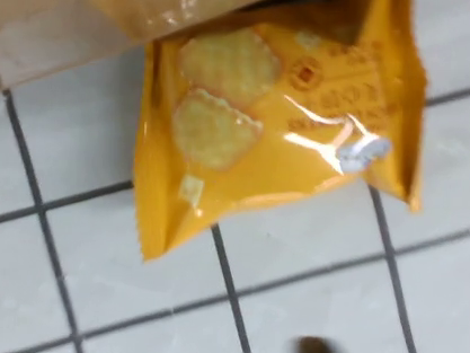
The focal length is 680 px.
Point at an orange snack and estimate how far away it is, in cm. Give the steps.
Location: (271, 117)
Edge pixels: (138, 132), (424, 77)
Size in pixels = √((424 - 138)² + (132 - 77)²) = 291 px
Actual size ≈ 7.8 cm
Depth = focal length × actual size / size in pixels = 680 × 7.8 / 291 = 18.2 cm
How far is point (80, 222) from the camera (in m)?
0.20
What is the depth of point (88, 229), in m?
0.20
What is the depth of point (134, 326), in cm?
20.6
